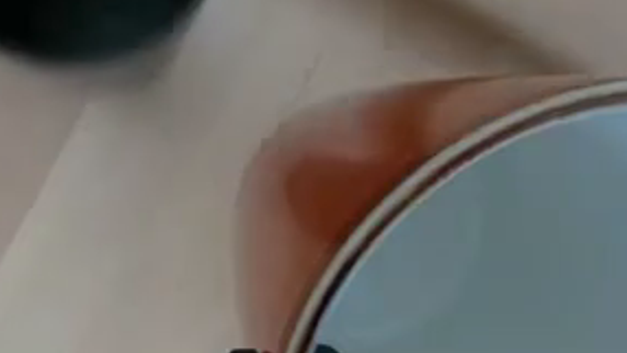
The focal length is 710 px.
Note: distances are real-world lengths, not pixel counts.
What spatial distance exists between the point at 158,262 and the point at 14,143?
7.6cm

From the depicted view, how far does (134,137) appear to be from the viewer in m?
0.288

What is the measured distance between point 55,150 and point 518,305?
0.204 metres

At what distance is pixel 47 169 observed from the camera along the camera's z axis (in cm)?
28.1

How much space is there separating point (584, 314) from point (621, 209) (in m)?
0.022

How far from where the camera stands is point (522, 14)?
0.276m

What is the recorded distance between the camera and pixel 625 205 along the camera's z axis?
134 millimetres

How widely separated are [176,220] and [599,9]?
17.8 centimetres

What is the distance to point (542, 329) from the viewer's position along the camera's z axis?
142mm

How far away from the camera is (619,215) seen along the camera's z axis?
135 millimetres

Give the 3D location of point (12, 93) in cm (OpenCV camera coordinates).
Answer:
(-12.2, -3.4, 27.8)

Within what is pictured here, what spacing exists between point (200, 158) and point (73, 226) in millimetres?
60

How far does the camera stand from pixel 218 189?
29.6cm

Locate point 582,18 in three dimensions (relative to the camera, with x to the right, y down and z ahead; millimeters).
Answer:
(96, -56, 281)

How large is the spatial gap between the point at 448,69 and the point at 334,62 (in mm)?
49

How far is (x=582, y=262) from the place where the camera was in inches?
5.49

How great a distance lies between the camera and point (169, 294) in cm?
29.2

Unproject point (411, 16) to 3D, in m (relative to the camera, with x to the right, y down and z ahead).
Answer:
(0.039, -0.065, 0.313)
